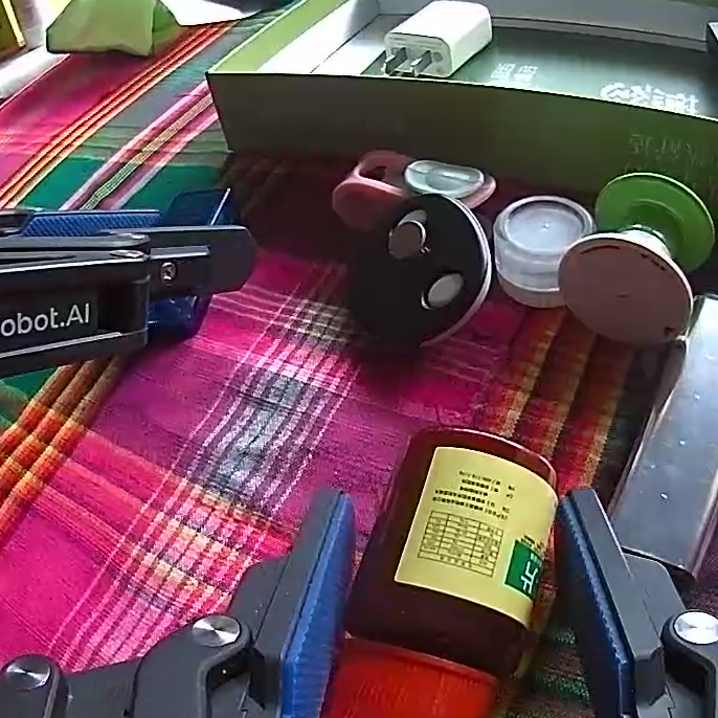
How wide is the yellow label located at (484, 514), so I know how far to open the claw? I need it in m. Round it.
0.02m
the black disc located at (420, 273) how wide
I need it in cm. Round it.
4cm
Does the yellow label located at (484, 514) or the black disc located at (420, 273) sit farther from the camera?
the black disc
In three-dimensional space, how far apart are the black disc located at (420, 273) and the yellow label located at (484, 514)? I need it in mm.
75mm
